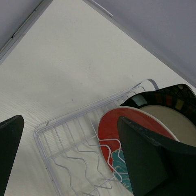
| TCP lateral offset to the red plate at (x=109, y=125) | right: 3.1 inches |
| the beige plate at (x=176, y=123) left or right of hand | right |
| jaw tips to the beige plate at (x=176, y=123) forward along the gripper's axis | 3.2 inches |
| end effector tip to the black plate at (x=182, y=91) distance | 9.3 inches |
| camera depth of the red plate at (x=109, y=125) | 13.9 inches |
